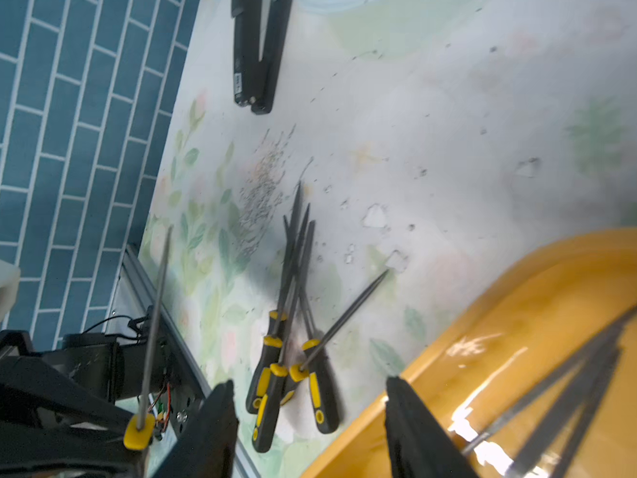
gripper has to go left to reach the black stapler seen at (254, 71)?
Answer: Yes
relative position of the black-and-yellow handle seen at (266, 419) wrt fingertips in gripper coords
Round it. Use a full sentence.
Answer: Reaching the black-and-yellow handle seen at (266, 419) means the fingers travel 1 inch to the left, 7 inches down and 4 inches forward.
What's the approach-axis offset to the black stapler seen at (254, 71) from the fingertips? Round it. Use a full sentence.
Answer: To be level with the black stapler seen at (254, 71), the gripper must still advance 12 inches.
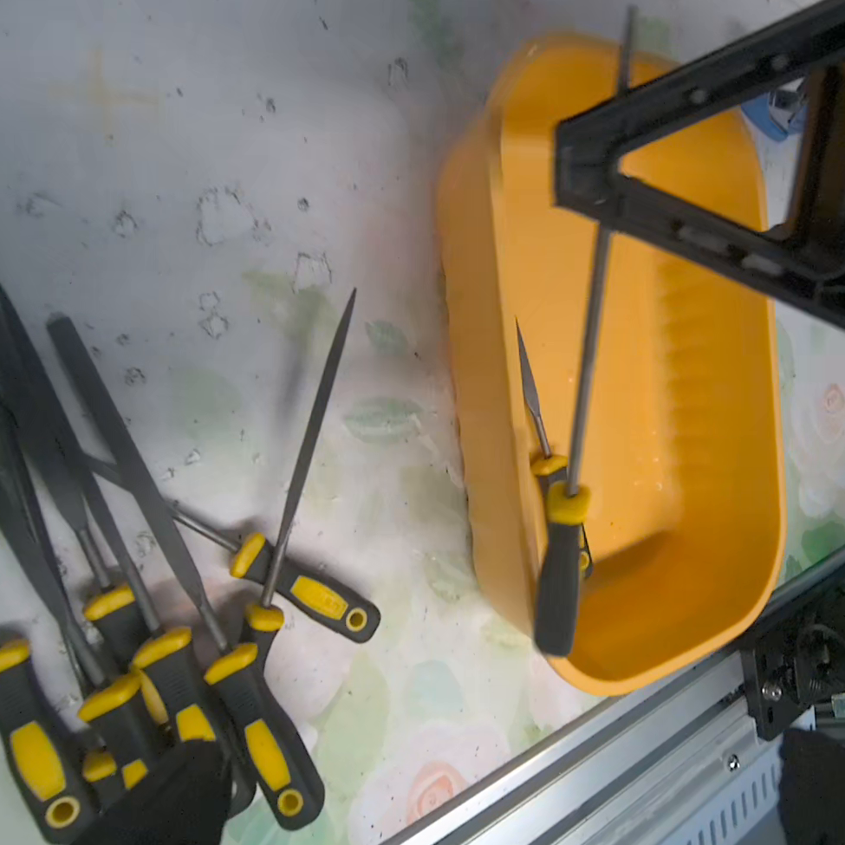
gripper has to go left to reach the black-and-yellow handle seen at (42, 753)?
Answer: Yes
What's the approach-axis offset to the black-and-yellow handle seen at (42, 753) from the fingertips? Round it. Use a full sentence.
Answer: To be level with the black-and-yellow handle seen at (42, 753), the gripper must still advance 2 inches.
